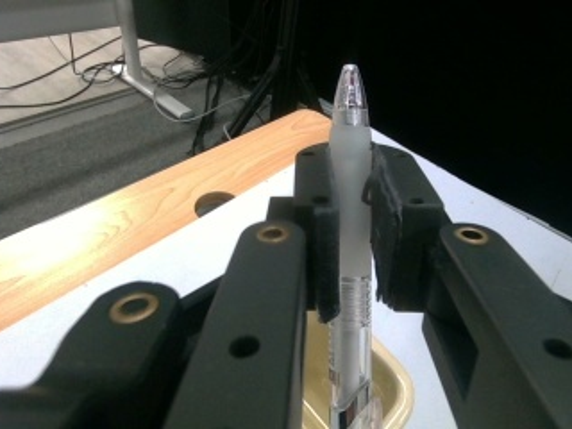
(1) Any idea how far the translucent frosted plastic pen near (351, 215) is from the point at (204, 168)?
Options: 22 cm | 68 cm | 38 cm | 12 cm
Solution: 38 cm
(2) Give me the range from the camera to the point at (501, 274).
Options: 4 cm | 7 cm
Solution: 7 cm
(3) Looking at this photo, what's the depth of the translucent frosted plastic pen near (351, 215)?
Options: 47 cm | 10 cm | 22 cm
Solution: 10 cm
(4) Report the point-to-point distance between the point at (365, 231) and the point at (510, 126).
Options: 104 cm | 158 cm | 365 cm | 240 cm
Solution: 104 cm
